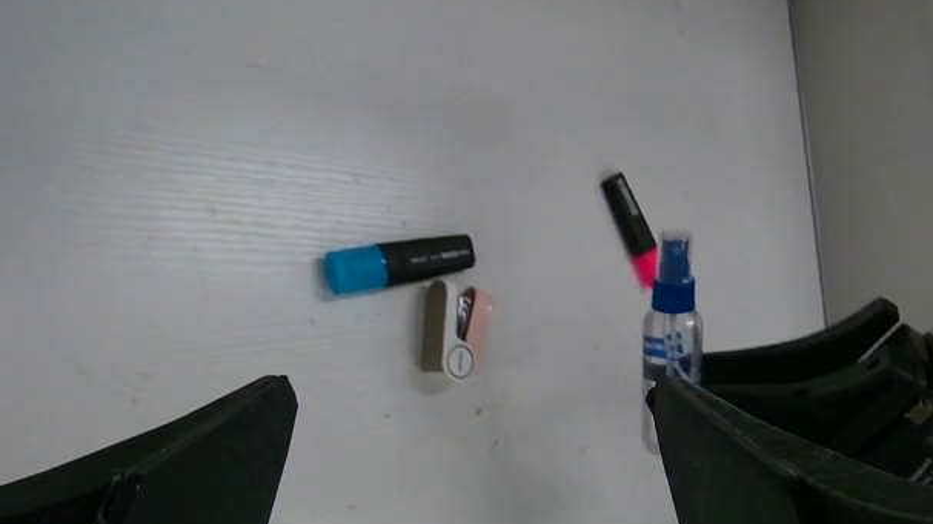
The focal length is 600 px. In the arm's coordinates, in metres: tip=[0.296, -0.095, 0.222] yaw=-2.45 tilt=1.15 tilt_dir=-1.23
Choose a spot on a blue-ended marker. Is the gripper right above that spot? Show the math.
Blue-ended marker: at (391, 263)
Where the gripper would land: (240, 400)
Gap right in the image ~ 0.077 m
Gap up in the image ~ 0.082 m
Image right, in the arm's axes = (cos(yaw), sin(yaw)) = (cos(-2.45), sin(-2.45)) = (-0.770, -0.638)
Image up, in the arm's axes = (-sin(yaw), cos(yaw)) = (0.638, -0.770)
Move = gap right * image right + gap up * image up = 0.077 * (-0.770, -0.638) + 0.082 * (0.638, -0.770) = (-0.007, -0.112) m
Target = tip + move = (0.296, -0.095) + (-0.007, -0.112) = (0.289, -0.207) m
Length of the move = sqrt((-0.007)**2 + (-0.112)**2) = 0.112 m
Lined up (within 0.02 m)? 0.112 >= 0.02, so no
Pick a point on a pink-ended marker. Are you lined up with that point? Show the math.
Pink-ended marker: at (637, 235)
Where the gripper would land: (240, 400)
Gap right in the image ~ 0.314 m
Gap up in the image ~ 0.142 m
Image right, in the arm's axes = (cos(yaw), sin(yaw)) = (cos(-2.45), sin(-2.45)) = (-0.770, -0.638)
Image up, in the arm's axes = (-sin(yaw), cos(yaw)) = (0.638, -0.770)
Move = gap right * image right + gap up * image up = 0.314 * (-0.770, -0.638) + 0.142 * (0.638, -0.770) = (-0.151, -0.310) m
Target = tip + move = (0.296, -0.095) + (-0.151, -0.310) = (0.145, -0.405) m
Length of the move = sqrt((-0.151)**2 + (-0.310)**2) = 0.345 m
Lined up (within 0.02 m)? 0.345 >= 0.02, so no
